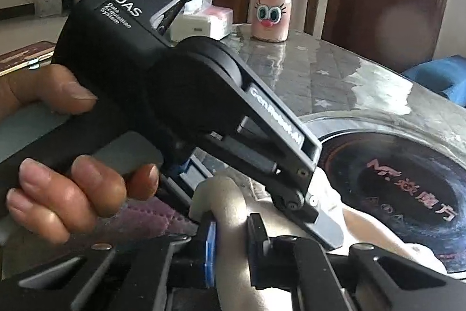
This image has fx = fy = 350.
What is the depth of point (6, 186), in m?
0.131
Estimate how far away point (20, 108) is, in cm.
14.9
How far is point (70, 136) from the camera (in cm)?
15.0
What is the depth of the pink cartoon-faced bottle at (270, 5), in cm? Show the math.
Actual span ≈ 7.9 cm
Edge pixels: (254, 4), (291, 8)
Span in the image = sqrt((291 - 254)^2 + (8 - 4)^2) = 37 px
Distance = focal length * actual span / span in the image = 350 * 7.9 / 37 = 74.7 cm
